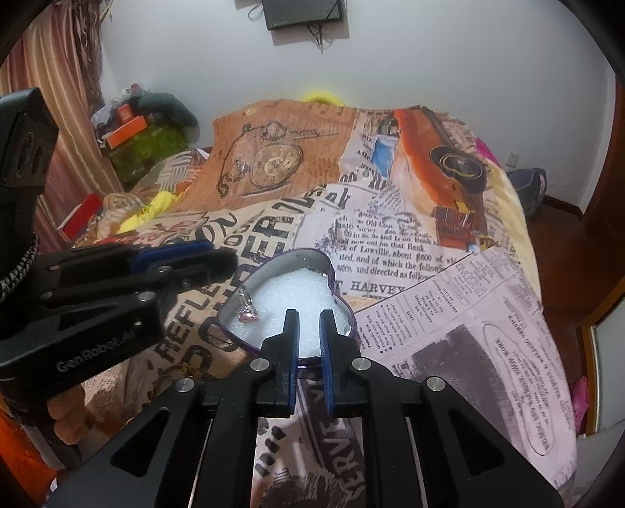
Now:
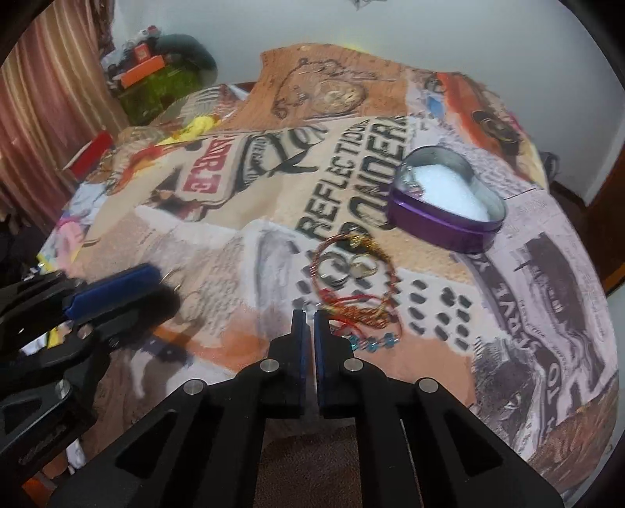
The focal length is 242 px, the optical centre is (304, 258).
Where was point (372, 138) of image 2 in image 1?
[252, 238]
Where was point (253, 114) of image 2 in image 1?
[202, 191]
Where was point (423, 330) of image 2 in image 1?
hidden
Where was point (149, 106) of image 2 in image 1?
[137, 165]
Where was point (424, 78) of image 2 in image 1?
[380, 120]
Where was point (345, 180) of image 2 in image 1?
[208, 297]
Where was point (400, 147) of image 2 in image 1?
[281, 243]
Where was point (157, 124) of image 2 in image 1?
[139, 189]
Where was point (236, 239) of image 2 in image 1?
hidden
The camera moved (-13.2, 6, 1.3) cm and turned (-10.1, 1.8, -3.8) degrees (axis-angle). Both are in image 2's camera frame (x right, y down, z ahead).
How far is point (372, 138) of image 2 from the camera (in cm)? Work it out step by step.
Same point in image 1: (252, 238)
Lens distortion: too large to triangulate
Estimated depth: about 22.9 cm
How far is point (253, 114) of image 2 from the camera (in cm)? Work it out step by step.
Same point in image 1: (202, 191)
Lens distortion: too large to triangulate
Estimated depth: about 47.0 cm
